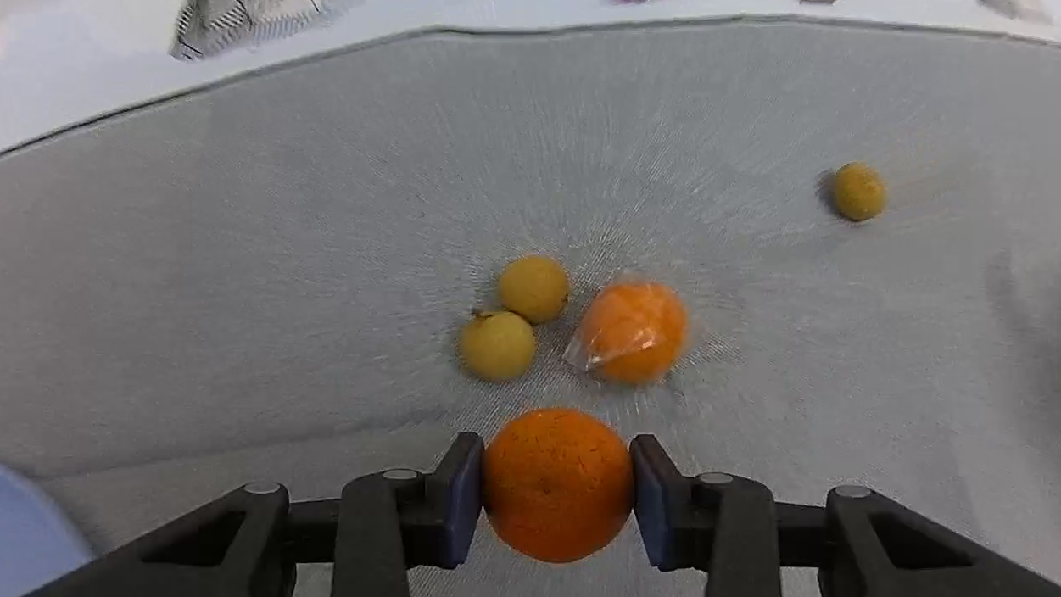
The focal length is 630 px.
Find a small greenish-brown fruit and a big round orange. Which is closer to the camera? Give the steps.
Small greenish-brown fruit: at (533, 286), depth ≈ 22.3 cm
Big round orange: at (557, 470), depth ≈ 12.6 cm
Compare the depths: 12.6 < 22.3
Closer to the camera: big round orange
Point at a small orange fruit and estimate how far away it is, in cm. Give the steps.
Location: (632, 331)
Endpoints: (577, 332), (685, 332)
Size in the image = 685 - 577 = 108 px
Physical size ≈ 3.7 cm
Depth = focal length · physical size / size in the image = 630 · 3.7 / 108 = 21.6 cm
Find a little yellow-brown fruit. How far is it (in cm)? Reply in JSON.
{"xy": [858, 190], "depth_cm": 26.7}
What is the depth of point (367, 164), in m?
0.263
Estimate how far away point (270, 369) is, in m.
0.216
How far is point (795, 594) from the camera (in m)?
0.186
